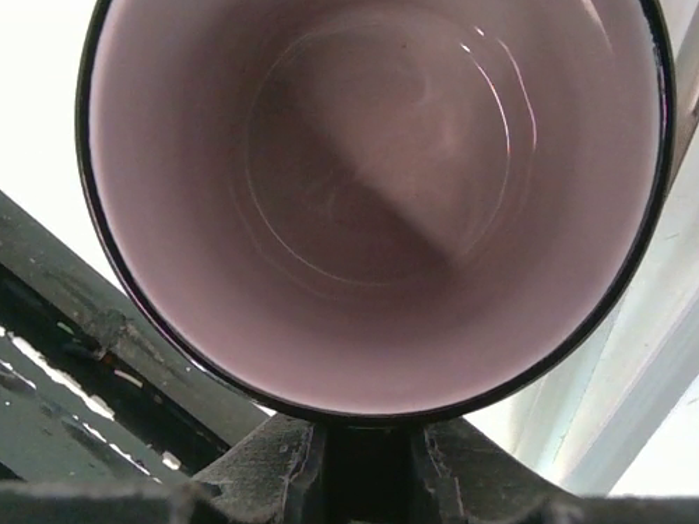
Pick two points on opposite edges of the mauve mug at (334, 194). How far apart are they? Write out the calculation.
True size ≈ 8.6 cm
Edges: (87, 194), (664, 194)
Size in the image = 664 − 87 = 577 px
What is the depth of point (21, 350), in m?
0.190
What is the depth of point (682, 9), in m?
0.172
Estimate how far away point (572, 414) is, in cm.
20.3
